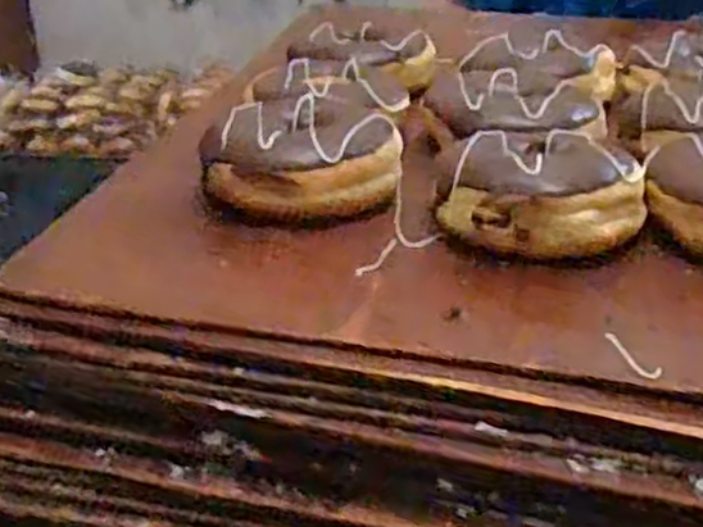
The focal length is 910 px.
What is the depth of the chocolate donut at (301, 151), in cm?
45.3
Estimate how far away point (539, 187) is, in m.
0.39
